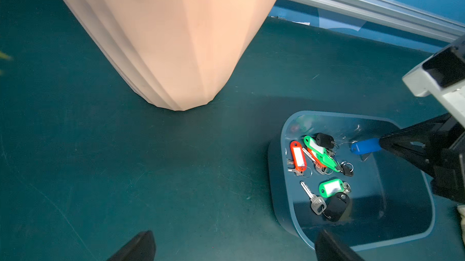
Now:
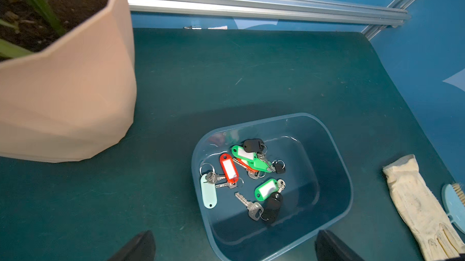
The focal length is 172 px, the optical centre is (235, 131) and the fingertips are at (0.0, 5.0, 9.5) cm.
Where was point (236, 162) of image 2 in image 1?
[304, 152]
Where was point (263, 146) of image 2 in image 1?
[333, 144]
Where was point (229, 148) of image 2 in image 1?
[301, 137]
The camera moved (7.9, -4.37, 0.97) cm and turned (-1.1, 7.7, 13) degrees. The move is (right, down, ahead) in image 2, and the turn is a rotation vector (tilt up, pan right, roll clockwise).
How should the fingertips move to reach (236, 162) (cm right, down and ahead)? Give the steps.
Same point in image 1: (304, 152)
Lens distortion: small
Without the rotation = (304, 152) rotated by (1.1, -7.7, -13) degrees = (281, 135)
Shift in x = 281 - 236 = 45 px
Pixels from centre = 281 - 235 = 46 px
Depth = (focal length · move right - pixels from centre · move ahead) / shift = (172 · 7.9 - 46 · 0.97) / 45 = (1358.8 - 44.62) / 45 = 1314.18 / 45 = 29.2 cm
Right of the camera ≈ 0.0 cm
Down from the camera ≈ 5.0 cm
From the fingertips = (right, down, depth) - fingertips = (0.0, 5.0, 29.2) - (0.0, 5.0, 9.5) = (0.0, 0.0, 19.7) cm
Would the fingertips close on that exact spot? no
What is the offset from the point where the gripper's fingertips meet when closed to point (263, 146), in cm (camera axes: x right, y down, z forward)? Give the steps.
Same point in image 1: (333, 144)
Lens distortion: small
Without the rotation = (333, 144) rotated by (1.1, -7.7, -13) degrees = (305, 122)
Shift in x = 305 - 263 = 42 px
Pixels from centre = 305 - 235 = 70 px
Depth = (focal length · move right - pixels from centre · move ahead) / shift = (172 · 7.9 - 70 · 0.97) / 42 = (1358.8 - 67.9) / 42 = 1290.9 / 42 = 30.7 cm
Right of the camera ≈ 4.8 cm
Down from the camera ≈ 2.5 cm
From the fingertips = (right, down, depth) - fingertips = (4.8, 2.5, 30.7) - (0.0, 5.0, 9.5) = (4.8, -2.5, 21.2) cm
Would the fingertips close on that exact spot? no
